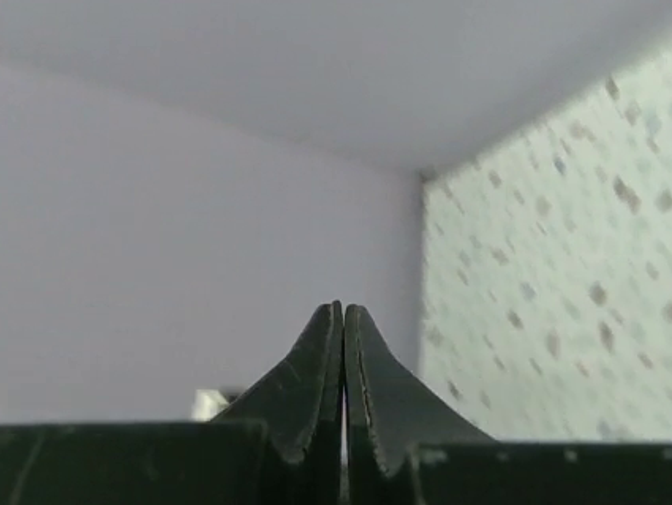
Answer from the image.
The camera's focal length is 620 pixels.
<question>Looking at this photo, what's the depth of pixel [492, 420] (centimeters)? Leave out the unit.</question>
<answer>75.6</answer>
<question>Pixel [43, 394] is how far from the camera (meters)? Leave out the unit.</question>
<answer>0.757</answer>
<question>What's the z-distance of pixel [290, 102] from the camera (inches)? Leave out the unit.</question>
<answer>34.2</answer>
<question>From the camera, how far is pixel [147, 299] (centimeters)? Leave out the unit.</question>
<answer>83.6</answer>
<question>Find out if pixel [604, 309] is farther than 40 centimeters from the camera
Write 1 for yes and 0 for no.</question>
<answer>1</answer>
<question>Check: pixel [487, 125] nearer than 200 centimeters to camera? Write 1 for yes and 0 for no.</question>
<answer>1</answer>
